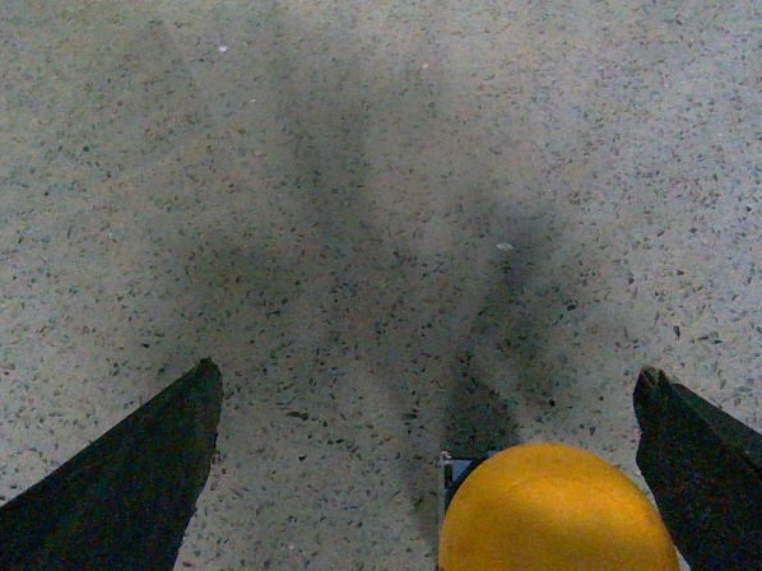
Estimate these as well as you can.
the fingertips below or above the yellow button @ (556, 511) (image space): above
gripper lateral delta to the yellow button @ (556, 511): 1.6 cm right
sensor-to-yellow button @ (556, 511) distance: 7.2 cm
